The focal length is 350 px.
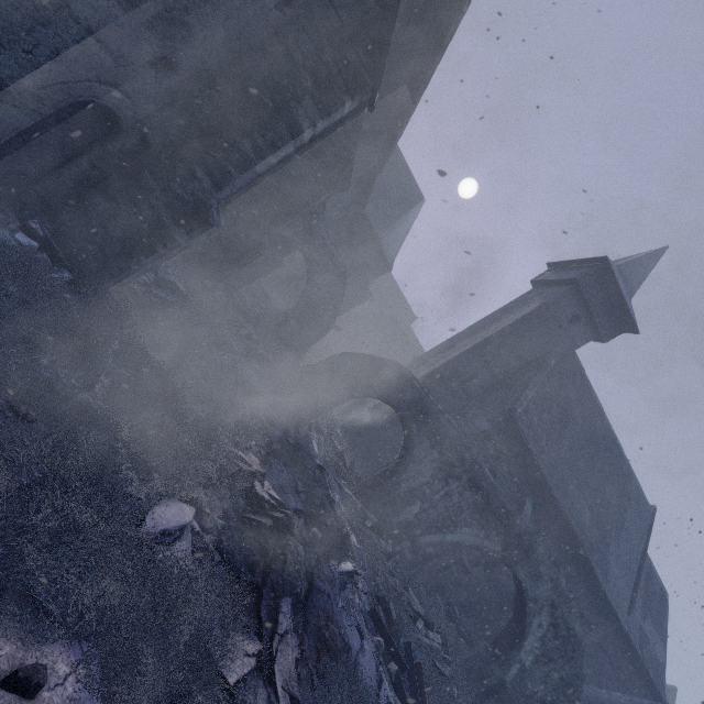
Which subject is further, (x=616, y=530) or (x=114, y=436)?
(x=616, y=530)

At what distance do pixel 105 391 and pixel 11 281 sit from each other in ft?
4.77

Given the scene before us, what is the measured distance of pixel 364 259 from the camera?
891 inches

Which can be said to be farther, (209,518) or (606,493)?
(606,493)

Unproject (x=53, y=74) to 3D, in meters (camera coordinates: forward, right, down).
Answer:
(3.46, -2.94, -2.73)

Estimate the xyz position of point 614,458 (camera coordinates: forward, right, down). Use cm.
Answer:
(2020, 1506, 609)

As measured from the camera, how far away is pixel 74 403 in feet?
11.5

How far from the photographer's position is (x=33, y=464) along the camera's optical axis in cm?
277

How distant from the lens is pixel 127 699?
2.52 meters

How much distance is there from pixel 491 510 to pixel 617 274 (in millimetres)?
14024

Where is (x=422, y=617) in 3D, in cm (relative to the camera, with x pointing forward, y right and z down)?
(1035, 209, 781)

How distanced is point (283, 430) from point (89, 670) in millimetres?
6010

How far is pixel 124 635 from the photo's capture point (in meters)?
2.61

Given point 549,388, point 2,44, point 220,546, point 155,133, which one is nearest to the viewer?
point 2,44

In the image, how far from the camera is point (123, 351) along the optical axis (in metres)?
4.61

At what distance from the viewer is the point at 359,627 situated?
6.75m

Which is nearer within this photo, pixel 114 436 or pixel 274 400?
pixel 114 436

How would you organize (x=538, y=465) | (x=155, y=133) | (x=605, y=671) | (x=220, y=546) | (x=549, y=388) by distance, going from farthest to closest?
(x=605, y=671) > (x=549, y=388) > (x=538, y=465) > (x=155, y=133) > (x=220, y=546)

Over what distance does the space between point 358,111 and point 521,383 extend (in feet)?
48.9

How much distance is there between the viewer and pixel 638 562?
1961cm

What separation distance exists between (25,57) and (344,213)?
19.6 m

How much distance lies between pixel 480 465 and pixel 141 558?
10601 mm

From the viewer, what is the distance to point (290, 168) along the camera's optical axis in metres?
8.80
